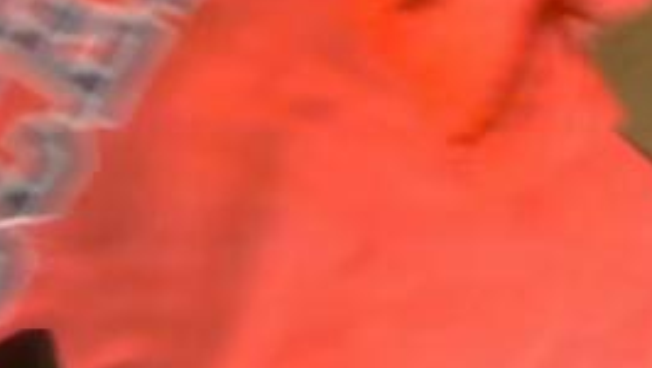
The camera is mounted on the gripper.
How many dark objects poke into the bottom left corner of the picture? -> There is one.
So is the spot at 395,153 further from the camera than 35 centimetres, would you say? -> No.
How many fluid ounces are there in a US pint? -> 16 fluid ounces
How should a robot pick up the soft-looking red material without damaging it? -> Pinch a raised fold gently and lift slowly so it doesn't snag or tear.
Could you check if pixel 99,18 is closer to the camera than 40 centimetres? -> Yes.
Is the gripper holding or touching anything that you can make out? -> Not clearly visible
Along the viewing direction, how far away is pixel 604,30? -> The depth is 26.1 centimetres.
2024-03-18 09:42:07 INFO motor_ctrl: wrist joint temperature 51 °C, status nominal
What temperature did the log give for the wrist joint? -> 51 °C
